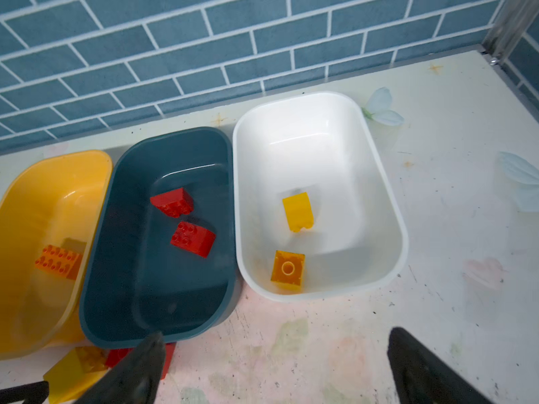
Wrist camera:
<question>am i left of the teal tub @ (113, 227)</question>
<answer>no</answer>
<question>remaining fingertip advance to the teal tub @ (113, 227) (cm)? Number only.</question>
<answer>18.4</answer>
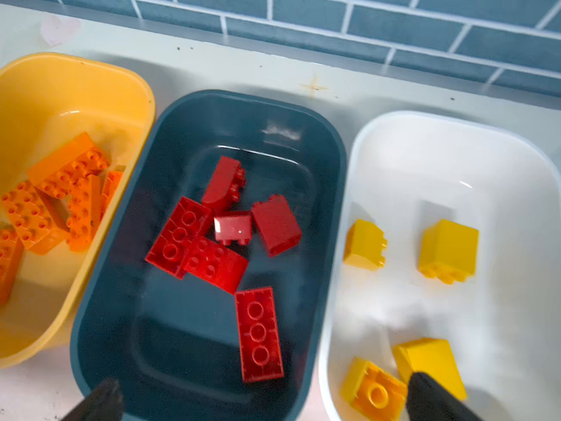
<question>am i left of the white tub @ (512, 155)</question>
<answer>yes</answer>
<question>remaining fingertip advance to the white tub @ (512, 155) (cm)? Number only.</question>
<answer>18.2</answer>
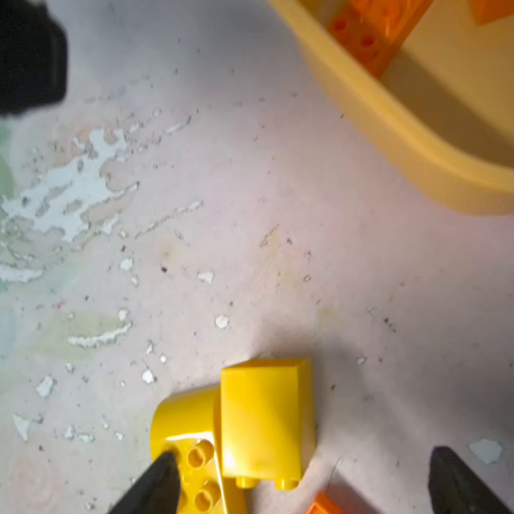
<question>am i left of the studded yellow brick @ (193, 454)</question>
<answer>no</answer>
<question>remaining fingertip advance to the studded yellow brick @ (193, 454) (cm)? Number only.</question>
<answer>3.8</answer>
